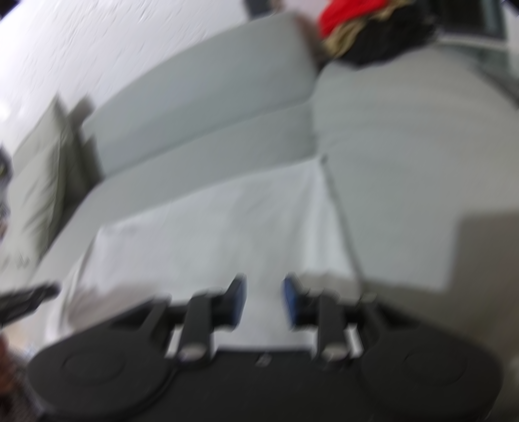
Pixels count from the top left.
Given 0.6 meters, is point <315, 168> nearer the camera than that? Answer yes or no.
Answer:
yes
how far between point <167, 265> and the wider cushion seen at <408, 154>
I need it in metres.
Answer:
0.260 meters
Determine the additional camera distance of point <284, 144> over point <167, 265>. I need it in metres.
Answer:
0.123 meters
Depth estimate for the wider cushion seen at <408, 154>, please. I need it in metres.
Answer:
0.180 meters
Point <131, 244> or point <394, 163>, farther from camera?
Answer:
point <131, 244>
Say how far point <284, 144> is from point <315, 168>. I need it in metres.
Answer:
0.117 meters
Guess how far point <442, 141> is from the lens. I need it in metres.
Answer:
0.159 meters
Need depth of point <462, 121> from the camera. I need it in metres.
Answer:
0.153 meters
